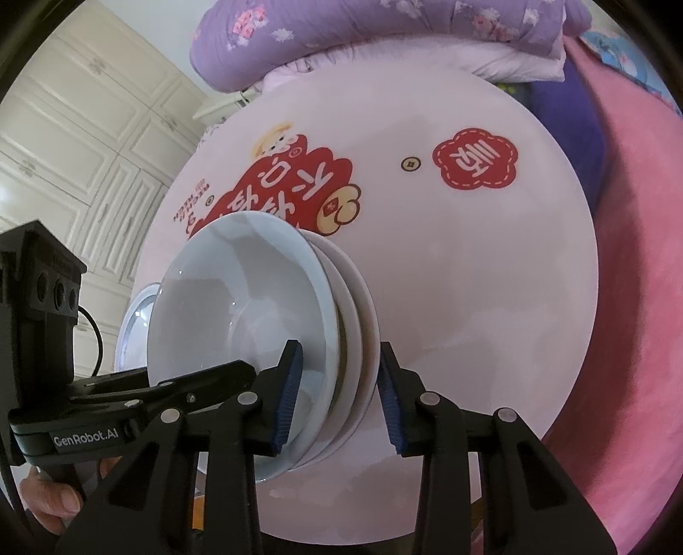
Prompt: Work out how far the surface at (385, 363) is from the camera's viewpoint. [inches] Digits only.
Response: 3.7

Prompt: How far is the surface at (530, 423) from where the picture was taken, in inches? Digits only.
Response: 4.2

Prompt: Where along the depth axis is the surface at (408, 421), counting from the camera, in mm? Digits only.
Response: 67

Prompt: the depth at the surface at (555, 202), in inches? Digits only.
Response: 5.3

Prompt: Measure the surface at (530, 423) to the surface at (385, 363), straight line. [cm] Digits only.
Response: 11.1

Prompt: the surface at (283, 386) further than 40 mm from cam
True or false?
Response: true

